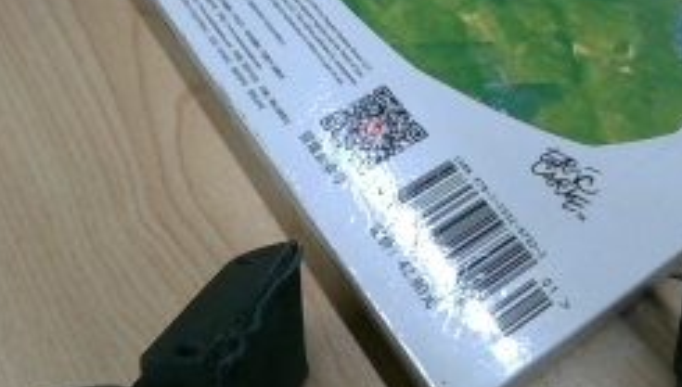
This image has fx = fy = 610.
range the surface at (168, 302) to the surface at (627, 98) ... 0.089 meters
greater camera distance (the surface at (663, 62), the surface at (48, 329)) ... the surface at (48, 329)
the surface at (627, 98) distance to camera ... 0.094 meters
